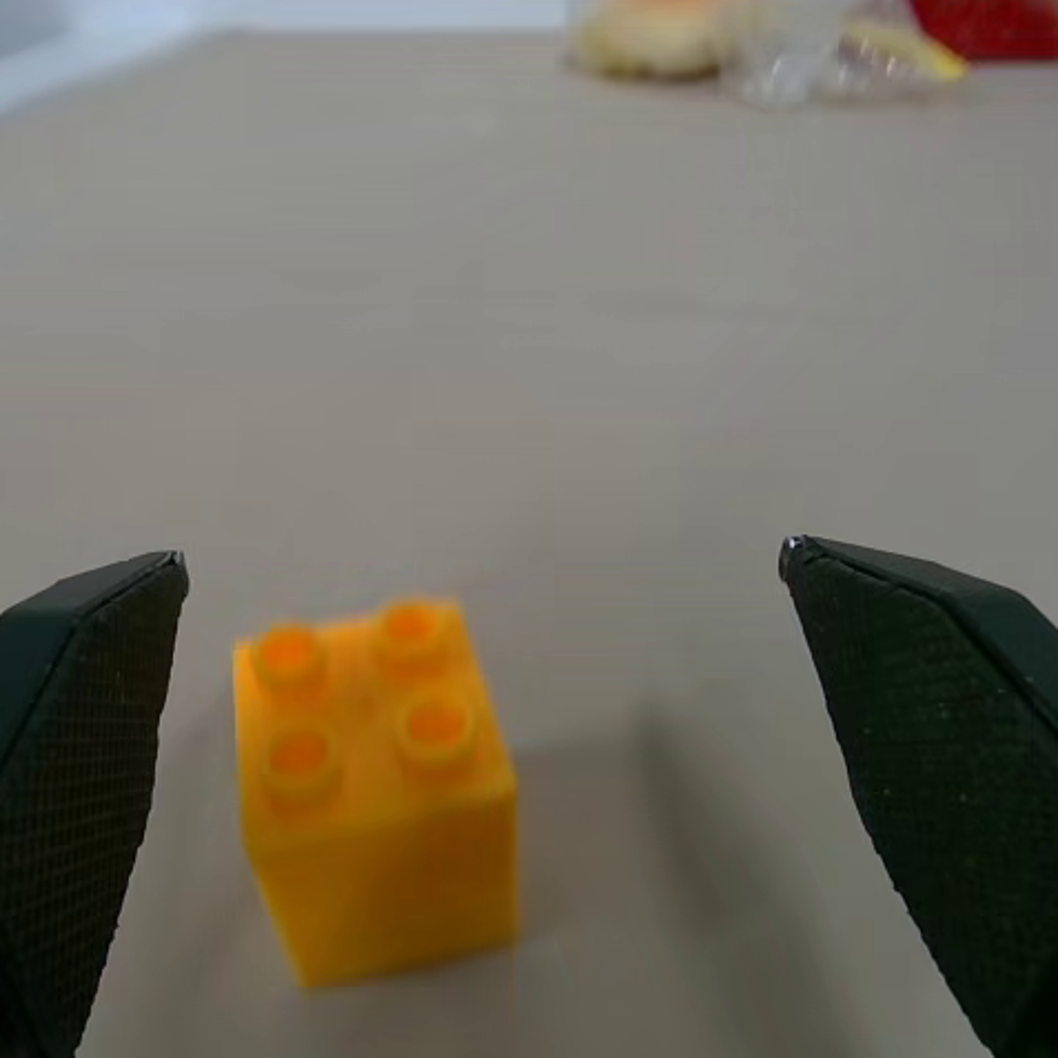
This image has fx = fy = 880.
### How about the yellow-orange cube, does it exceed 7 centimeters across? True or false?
false

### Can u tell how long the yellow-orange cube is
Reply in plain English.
I'd guess 4.8 centimeters.

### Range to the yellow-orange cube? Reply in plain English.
Approximately 10.4 centimeters.

